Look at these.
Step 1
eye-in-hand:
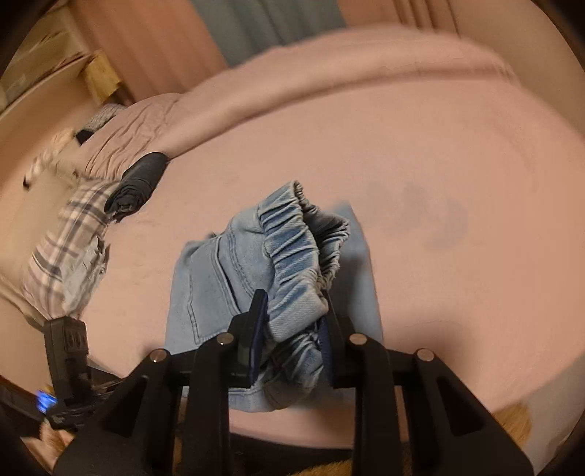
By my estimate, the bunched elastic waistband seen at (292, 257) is 11.6 cm from the camera.
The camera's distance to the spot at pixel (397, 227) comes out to 21.6 cm.
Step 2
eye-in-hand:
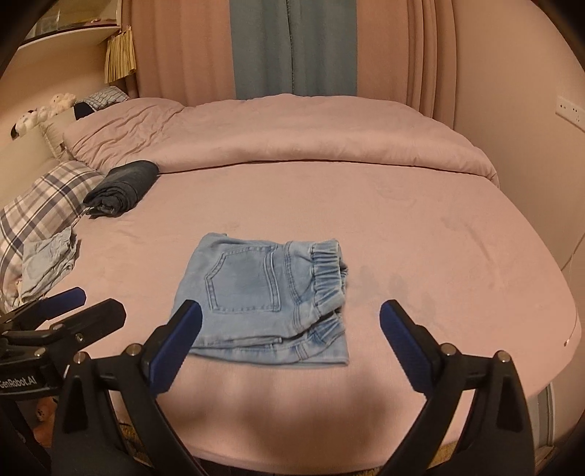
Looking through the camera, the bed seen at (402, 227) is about 39.7 cm away.
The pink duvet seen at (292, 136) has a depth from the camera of 61.4 cm.
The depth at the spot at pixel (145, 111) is 87.4 cm.
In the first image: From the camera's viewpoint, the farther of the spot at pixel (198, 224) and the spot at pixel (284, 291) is the spot at pixel (198, 224).
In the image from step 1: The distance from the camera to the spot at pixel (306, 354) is 10.6 cm.
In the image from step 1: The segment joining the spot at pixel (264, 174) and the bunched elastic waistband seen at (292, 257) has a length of 28.2 cm.
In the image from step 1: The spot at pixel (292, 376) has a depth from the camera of 10.7 cm.
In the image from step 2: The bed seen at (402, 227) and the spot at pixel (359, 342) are 25.1 cm apart.
